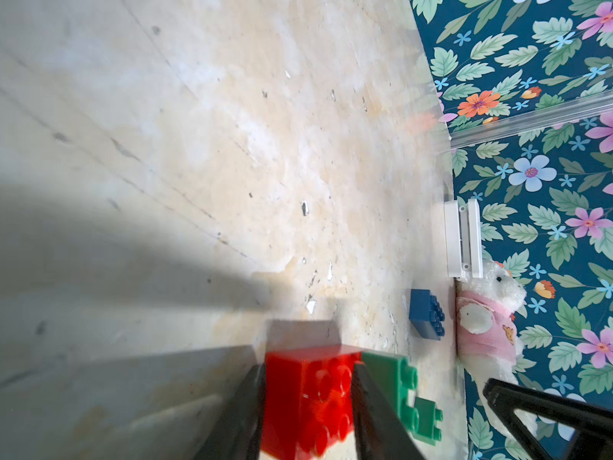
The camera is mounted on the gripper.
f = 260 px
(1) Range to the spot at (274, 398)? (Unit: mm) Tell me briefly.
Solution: Approximately 91 millimetres.
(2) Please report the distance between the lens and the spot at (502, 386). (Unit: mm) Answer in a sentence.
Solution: It's about 187 millimetres away.
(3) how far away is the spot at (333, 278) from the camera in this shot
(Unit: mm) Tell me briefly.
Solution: Maybe 149 millimetres.
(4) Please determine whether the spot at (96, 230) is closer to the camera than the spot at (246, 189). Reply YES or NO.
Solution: YES
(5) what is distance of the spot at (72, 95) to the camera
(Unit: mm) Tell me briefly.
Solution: Looks like 62 millimetres.
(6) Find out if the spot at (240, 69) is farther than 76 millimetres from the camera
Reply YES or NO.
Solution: YES
